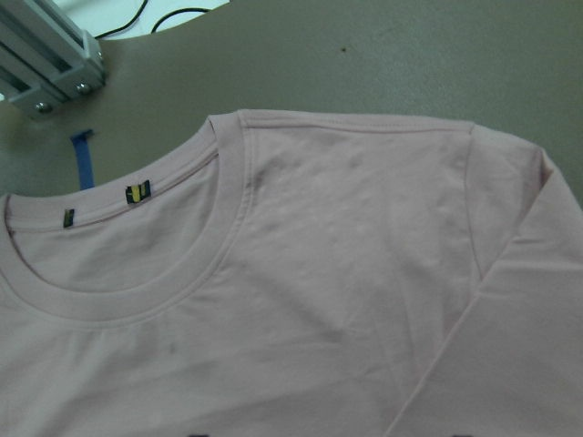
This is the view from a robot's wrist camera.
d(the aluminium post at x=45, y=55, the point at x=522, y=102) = 11.1 inches.
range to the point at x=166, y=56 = 11.7 inches.
